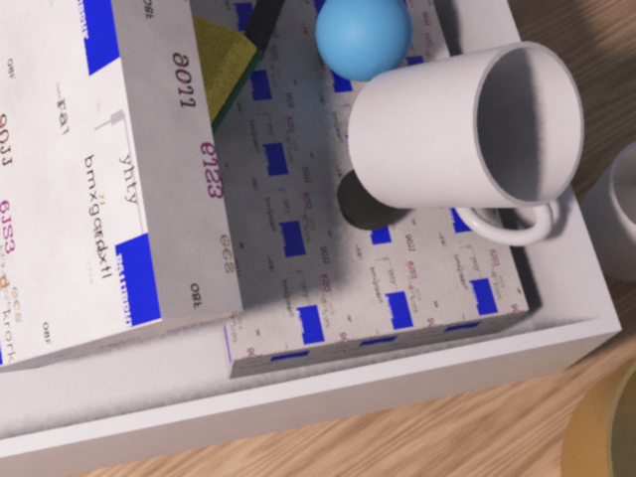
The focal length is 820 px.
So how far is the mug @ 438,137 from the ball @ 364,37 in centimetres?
12.7

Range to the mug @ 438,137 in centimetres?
43.7

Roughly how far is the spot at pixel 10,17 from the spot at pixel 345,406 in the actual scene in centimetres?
30.5

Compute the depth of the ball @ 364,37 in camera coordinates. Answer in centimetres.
53.2

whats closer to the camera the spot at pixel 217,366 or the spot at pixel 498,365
spot at pixel 498,365

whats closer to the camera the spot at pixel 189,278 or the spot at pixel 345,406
spot at pixel 189,278

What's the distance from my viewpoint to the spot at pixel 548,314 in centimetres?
55.7

